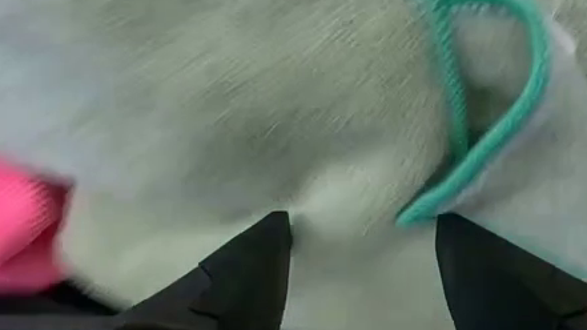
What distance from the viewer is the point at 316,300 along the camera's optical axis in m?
0.12

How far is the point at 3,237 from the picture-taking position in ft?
0.46

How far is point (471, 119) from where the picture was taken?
0.10 meters

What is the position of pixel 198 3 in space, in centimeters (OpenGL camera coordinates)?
(-2.1, 3.6, -9.7)

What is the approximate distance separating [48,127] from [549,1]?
0.443ft

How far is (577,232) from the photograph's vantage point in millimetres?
108

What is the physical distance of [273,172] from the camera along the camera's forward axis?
0.369 feet

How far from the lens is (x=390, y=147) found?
0.10m

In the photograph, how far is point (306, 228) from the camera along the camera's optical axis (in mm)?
110

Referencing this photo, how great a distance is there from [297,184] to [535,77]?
6.2 cm

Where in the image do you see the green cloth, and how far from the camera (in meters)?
(301, 76), 0.098 meters

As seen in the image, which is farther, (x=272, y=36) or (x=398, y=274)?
(x=398, y=274)

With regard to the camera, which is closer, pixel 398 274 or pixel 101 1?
pixel 101 1

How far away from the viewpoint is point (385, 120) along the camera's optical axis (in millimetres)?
99

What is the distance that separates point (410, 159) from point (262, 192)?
4.0 centimetres

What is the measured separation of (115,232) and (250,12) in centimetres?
8.5

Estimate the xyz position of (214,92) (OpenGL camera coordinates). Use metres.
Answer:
(-0.018, 0.017, -0.102)
